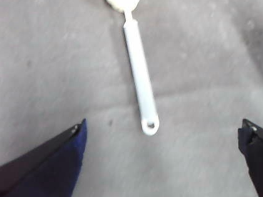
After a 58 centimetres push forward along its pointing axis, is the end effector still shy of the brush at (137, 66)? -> no
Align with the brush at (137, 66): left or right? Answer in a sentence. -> Horizontally, the brush at (137, 66) is offset from the gripper to the left.
